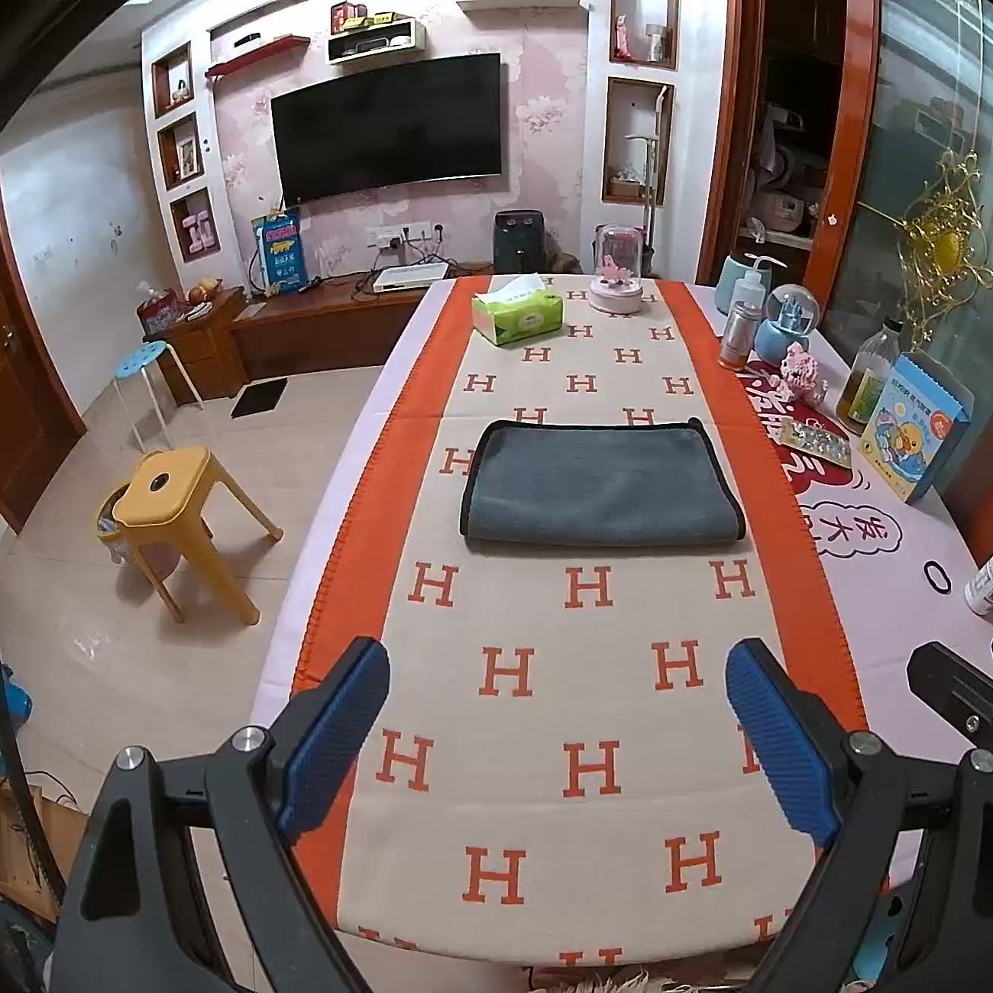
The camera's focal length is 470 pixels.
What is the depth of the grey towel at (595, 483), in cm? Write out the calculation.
Real size ≈ 29.5 cm
Edge pixels: (465, 485), (725, 482)
Apparent size = sqrt((725 - 465)^2 + (485 - 482)^2) = 260 px
Depth = focal length * real size / apparent size = 470 * 29.5 / 260 = 53.3 cm
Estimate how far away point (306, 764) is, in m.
0.068
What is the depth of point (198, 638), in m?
1.144
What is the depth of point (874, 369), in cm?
55.5
